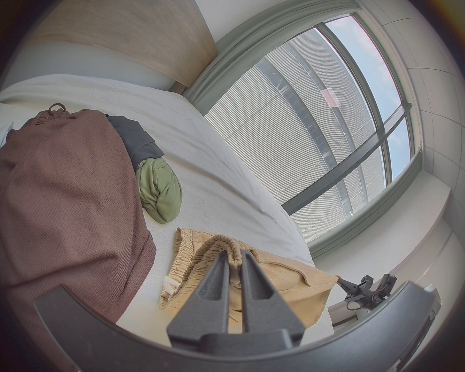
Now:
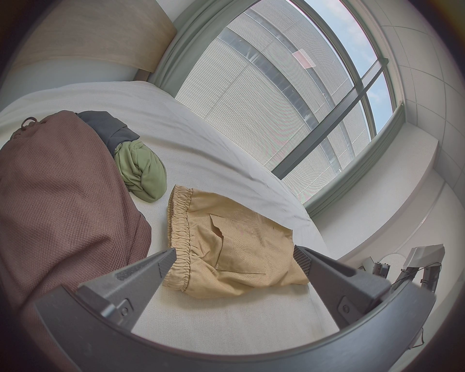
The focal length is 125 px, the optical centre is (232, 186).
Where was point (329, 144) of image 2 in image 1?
[344, 185]
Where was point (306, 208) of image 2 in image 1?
[310, 248]
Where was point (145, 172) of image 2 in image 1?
[162, 195]
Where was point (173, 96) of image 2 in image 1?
[202, 115]
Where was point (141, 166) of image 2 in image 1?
[160, 187]
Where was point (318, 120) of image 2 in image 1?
[336, 160]
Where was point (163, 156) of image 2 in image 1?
[182, 177]
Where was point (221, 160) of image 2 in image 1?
[236, 189]
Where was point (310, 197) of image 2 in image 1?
[316, 237]
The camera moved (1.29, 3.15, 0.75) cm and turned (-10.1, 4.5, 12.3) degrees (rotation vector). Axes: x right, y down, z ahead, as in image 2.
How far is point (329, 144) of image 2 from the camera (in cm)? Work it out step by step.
In image 1: (344, 185)
Lens distortion: too large to triangulate
Depth by eye ≈ 125.2 cm
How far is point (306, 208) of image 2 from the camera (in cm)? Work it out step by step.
In image 1: (310, 248)
Lens distortion: too large to triangulate
Depth by eye ≈ 164.7 cm
